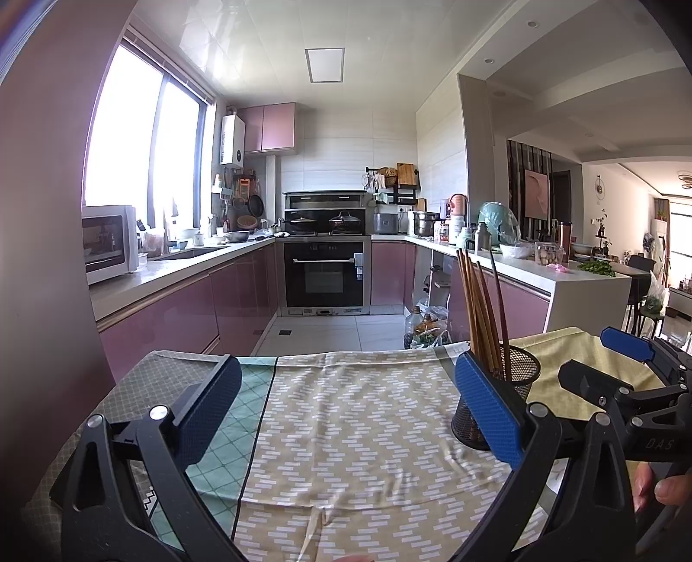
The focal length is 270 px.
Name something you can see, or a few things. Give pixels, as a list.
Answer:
- holder (515, 381)

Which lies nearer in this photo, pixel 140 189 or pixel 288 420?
pixel 288 420

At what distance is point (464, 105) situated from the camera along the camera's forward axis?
63.52 inches

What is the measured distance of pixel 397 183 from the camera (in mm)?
2887

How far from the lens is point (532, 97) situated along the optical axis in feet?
5.78

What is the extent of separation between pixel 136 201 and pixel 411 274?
7.623 ft

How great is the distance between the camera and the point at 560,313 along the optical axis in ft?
2.12

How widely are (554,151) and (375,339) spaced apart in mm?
3932

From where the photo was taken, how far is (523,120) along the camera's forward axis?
2203 millimetres

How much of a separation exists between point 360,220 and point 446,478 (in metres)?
2.61

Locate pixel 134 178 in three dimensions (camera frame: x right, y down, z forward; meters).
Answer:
(-1.361, -0.648, 1.193)

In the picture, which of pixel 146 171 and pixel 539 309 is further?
pixel 146 171

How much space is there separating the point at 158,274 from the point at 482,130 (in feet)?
7.43

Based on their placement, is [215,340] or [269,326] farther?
[269,326]

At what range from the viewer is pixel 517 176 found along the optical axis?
2986 mm

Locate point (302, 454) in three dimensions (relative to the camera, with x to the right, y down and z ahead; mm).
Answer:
(-49, 186, 238)

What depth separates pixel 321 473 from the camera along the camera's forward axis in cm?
21.3

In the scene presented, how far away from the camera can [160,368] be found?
35.7 cm
